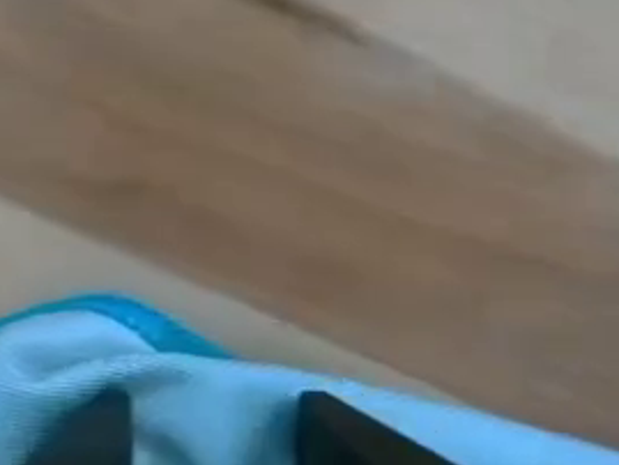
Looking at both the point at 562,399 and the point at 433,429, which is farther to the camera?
the point at 562,399

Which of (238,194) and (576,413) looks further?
(576,413)

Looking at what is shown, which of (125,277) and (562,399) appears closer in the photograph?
(125,277)

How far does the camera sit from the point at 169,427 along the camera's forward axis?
106mm

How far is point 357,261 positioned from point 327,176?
15 mm

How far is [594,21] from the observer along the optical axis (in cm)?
11.7

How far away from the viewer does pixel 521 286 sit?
13.0 centimetres

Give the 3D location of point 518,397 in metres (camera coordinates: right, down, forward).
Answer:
(0.035, 0.029, 0.138)

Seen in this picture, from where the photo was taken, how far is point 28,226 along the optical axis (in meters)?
0.114

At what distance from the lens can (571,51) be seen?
118mm

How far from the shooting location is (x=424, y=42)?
0.114m

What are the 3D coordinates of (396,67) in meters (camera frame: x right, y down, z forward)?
(0.012, -0.023, 0.115)

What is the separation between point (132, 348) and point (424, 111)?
0.183 feet

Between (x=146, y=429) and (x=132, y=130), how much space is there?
4.5 cm

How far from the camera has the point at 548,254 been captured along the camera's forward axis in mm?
129

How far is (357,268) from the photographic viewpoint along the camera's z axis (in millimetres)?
125

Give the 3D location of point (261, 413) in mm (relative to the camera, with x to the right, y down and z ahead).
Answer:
(-7, 26, 107)

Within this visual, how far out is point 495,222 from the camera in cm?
12.6
